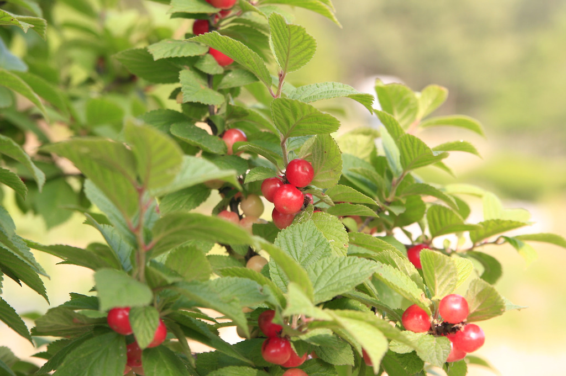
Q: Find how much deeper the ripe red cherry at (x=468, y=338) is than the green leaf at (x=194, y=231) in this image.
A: 38 mm.
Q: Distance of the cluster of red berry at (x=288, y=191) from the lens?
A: 278 mm.
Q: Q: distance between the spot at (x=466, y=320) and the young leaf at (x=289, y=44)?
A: 122 mm.
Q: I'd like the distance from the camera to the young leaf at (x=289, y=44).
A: 273 mm.
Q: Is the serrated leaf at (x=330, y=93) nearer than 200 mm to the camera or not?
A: No.
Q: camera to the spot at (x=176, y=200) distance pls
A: 309 mm.
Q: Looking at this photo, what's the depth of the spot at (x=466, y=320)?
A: 266 mm.
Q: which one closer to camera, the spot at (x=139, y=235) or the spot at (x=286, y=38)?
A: The spot at (x=139, y=235).
